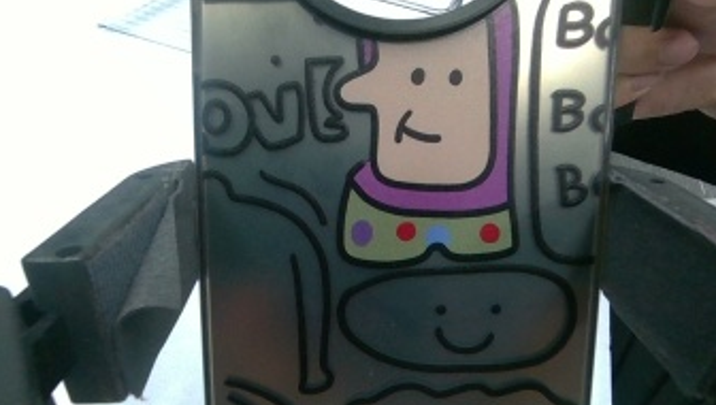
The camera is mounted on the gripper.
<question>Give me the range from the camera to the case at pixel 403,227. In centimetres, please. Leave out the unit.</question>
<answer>8.6</answer>
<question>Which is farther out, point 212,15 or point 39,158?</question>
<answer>point 39,158</answer>
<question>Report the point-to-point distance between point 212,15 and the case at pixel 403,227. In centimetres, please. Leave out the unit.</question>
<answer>5.3</answer>
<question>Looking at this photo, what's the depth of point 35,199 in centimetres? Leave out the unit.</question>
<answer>22.2</answer>
